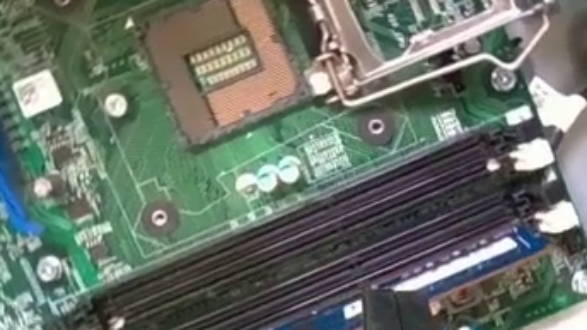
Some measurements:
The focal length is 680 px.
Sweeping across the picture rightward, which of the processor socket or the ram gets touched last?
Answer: the ram
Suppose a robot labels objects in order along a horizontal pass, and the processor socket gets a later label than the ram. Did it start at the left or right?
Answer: right
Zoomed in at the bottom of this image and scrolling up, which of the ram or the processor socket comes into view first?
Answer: the ram
